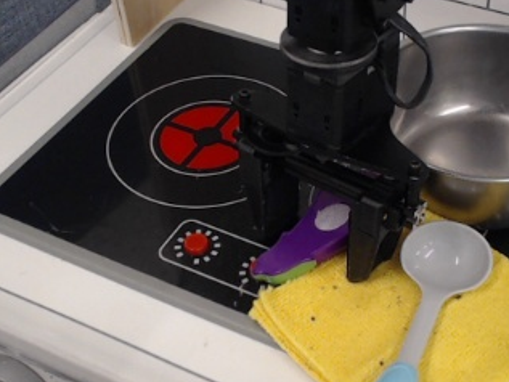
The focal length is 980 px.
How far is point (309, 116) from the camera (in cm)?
41.2
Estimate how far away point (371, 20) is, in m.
0.38
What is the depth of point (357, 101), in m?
0.41
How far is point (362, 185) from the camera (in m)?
0.43
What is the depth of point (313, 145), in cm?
41.8
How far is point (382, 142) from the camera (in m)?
0.42
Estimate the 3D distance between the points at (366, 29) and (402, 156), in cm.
5.6
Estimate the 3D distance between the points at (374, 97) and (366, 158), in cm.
2.9
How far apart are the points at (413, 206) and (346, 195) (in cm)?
3.3
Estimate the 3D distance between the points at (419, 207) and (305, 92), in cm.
6.9
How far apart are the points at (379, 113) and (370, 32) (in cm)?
4.6
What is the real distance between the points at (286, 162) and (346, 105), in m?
0.06
